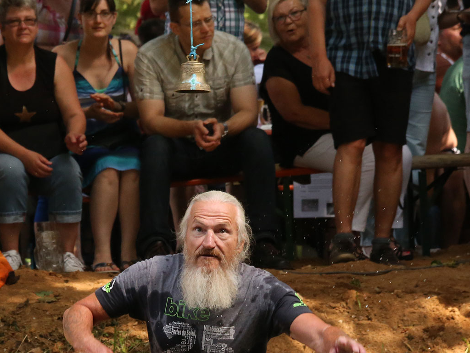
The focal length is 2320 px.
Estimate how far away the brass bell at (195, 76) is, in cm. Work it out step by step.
Endpoints: (174, 90), (211, 90)
Real size ≈ 29.6 cm
Apparent size = 211 - 174 = 37 px
Distance = focal length · real size / apparent size = 2320 · 29.6 / 37 = 1856.0 cm
